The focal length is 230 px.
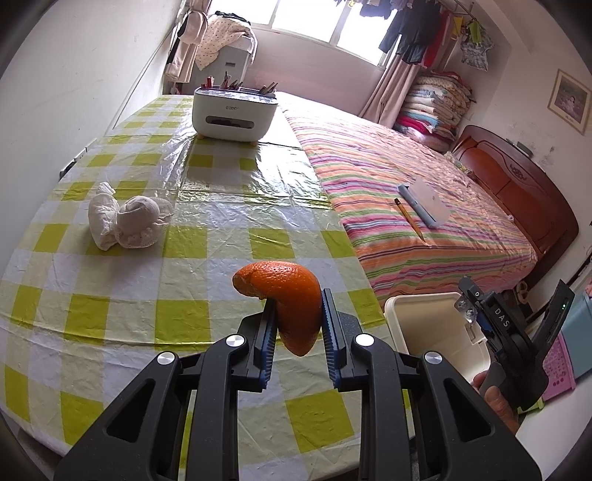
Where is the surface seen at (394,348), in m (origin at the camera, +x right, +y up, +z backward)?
(0.119, -0.129, -0.240)

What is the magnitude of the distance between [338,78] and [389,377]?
298.3 cm

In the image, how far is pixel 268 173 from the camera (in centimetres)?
44.0

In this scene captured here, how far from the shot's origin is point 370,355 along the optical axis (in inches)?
2.55

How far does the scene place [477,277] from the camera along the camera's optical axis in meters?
0.64

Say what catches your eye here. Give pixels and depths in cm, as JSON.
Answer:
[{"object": "bin", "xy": [418, 307], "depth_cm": 31.8}, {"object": "white desk organiser", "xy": [235, 115], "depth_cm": 43.5}, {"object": "green-and-white checked table", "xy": [111, 315], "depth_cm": 16.4}, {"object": "crumpled white tissue", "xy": [126, 222], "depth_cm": 21.1}]

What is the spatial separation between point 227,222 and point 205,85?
1.359 ft

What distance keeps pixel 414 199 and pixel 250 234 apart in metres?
0.43

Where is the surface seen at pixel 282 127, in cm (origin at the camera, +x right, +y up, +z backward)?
(-4.9, 38.4, -68.9)

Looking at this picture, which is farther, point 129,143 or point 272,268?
point 129,143

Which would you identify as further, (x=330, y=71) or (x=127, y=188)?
(x=330, y=71)

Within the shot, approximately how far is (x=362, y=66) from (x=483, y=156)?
1.76 meters

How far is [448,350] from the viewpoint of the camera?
0.34 metres

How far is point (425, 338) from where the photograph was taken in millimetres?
392

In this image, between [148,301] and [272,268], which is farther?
[148,301]

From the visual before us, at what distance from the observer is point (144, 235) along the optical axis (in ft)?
0.75

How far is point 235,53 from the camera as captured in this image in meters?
1.40

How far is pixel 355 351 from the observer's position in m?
0.07
